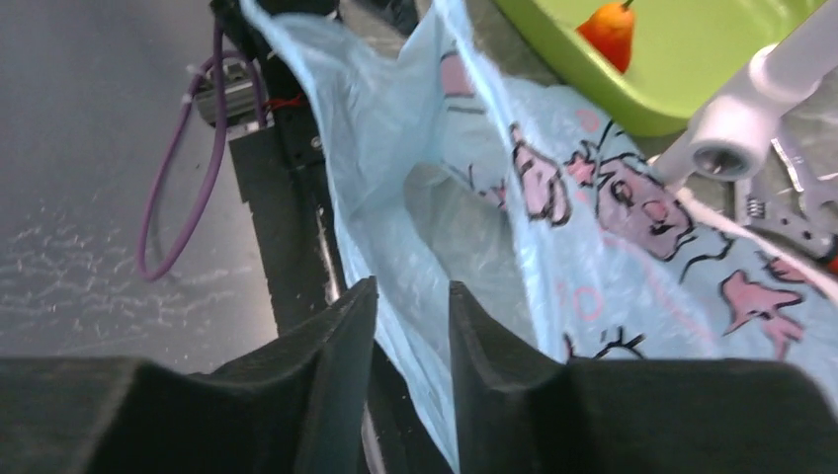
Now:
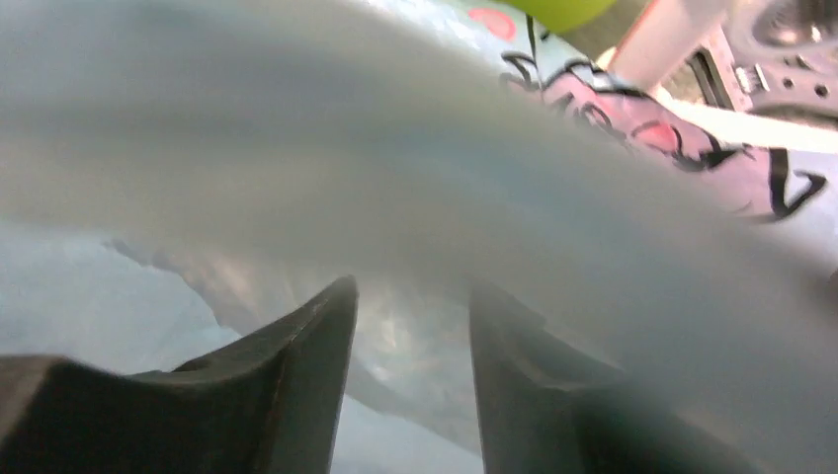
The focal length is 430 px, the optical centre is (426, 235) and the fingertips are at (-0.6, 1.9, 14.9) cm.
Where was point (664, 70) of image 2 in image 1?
[680, 175]
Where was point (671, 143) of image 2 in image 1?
[660, 216]
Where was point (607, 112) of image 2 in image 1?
[633, 187]
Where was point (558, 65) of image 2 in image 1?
[618, 153]
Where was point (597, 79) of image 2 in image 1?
[639, 166]
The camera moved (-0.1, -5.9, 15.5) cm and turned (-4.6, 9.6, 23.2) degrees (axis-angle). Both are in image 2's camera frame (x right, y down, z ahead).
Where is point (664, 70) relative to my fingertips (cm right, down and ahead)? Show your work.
Match in image 1: (680, 175)
Lens distortion: small
Corrected for the turn = (680, 175) rotated by (4.6, -9.6, -23.2) degrees = (550, 69)
Shift in x = 550 - 664 = -114 px
Pixels from centre = 550 - 426 = 124 px
Depth = (focal length * move right - pixels from centre * move ahead) / shift = (430 * (-0.1) - 124 * 15.5) / (-114) = (-43 - 1922) / (-114) = -1965 / (-114) = 17.2 cm
Right of the camera = (x - centre x) * depth / focal length = (664 - 426) * 17.2 / 430 = 9.5 cm
Down from the camera = (y - centre y) * depth / focal length = (70 - 235) * 17.2 / 430 = -6.6 cm
From the fingertips = (right, down, depth) - fingertips = (9.5, -6.6, 17.2) - (-0.6, 1.9, 14.9) = (10.1, -8.5, 2.3) cm
Is that point where the fingertips would close? no
